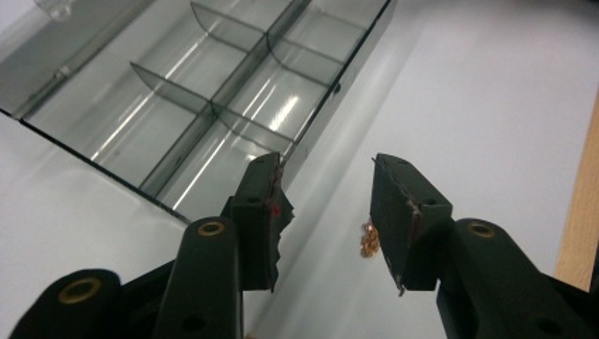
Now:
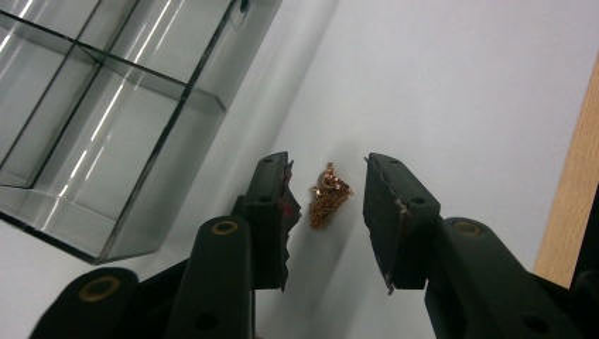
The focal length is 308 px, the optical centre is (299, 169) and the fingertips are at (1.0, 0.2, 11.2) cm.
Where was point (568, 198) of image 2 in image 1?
[572, 260]
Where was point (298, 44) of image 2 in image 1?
[359, 118]
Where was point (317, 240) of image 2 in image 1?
[364, 266]
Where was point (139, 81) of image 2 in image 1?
[242, 132]
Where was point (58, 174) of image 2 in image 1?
[168, 193]
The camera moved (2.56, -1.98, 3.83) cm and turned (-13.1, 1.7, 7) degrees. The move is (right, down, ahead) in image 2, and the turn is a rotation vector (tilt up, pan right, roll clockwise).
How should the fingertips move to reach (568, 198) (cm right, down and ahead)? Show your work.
In image 1: (572, 260)
Lens distortion: small
With the camera's turn undone = (572, 260) rotated by (13.1, -1.7, -7) degrees = (553, 155)
Parallax in y = 155 − 198 = -43 px
Pixels from centre = 155 − 169 = -14 px
Depth = (focal length × move down − pixels from centre × move ahead) ÷ parallax = (308 × (-1.98) − (-14) × 3.83) ÷ (-43) = (-609.84 − (-53.62)) ÷ (-43) = -556.22 ÷ (-43) = 12.9 cm
Right of the camera = (x − centre x) × depth ÷ focal length = (568 − 299) × 12.9 ÷ 308 = 11.3 cm
Down from the camera = (y − centre y) × depth ÷ focal length = (198 − 169) × 12.9 ÷ 308 = 1.2 cm
From the fingertips = (right, down, depth) − fingertips = (11.3, 1.2, 12.9) − (1.0, 0.2, 11.2) = (10.3, 1.0, 1.7) cm
Is that point where the fingertips would close? no
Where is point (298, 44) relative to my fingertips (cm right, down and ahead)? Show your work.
In image 1: (359, 118)
Lens distortion: small
With the camera's turn undone = (359, 118) rotated by (13.1, -1.7, -7) degrees = (342, 35)
Parallax in x = 342 − 298 = 44 px
Pixels from centre = 342 − 299 = 43 px
Depth = (focal length × move right − pixels from centre × move ahead) ÷ parallax = (308 × 2.56 − 43 × 3.83) ÷ 44 = (788.48 − 164.69) ÷ 44 = 623.79 ÷ 44 = 14.2 cm
Right of the camera = (x − centre x) × depth ÷ focal length = (298 − 299) × 14.2 ÷ 308 = 0.0 cm
Down from the camera = (y − centre y) × depth ÷ focal length = (44 − 169) × 14.2 ÷ 308 = -5.8 cm
From the fingertips = (right, down, depth) − fingertips = (0.0, -5.8, 14.2) − (1.0, 0.2, 11.2) = (-1.0, -6.0, 3.0) cm
Is that point where the fingertips would close? no
